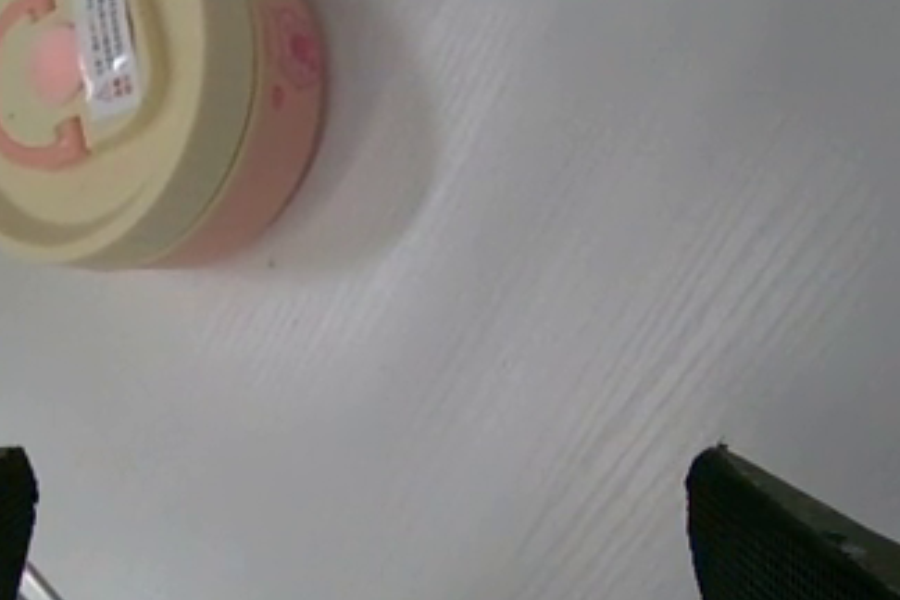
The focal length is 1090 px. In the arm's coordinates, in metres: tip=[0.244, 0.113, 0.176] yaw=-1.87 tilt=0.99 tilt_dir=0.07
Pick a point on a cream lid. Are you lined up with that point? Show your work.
Cream lid: pixel (93, 48)
Spot straight below the gripper: (657, 413)
Error right in the image ≈ -0.145 m
Error up in the image ≈ 0.103 m
Image right, in the arm's axes = (cos(yaw), sin(yaw)) = (cos(-1.87), sin(-1.87)) = (-0.295, -0.956)
Image up, in the arm's axes = (-sin(yaw), cos(yaw)) = (0.956, -0.295)
Move = error right × image right + error up × image up = -0.145 × (-0.295, -0.956) + 0.103 × (0.956, -0.295) = (0.141, 0.108) m
New position = tip + move = (0.244, 0.113) + (0.141, 0.108) = (0.385, 0.221) m
Distance to move = √(0.141² + 0.108²) = 0.178 m
Lined up (within 0.02 m)? 0.178 ≥ 0.02, so no
